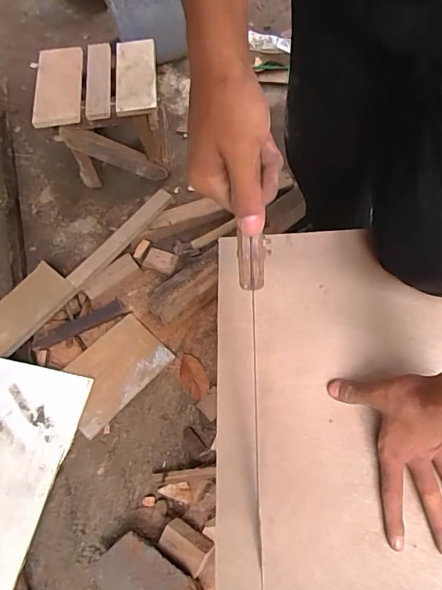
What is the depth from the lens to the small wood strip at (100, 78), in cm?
112.7
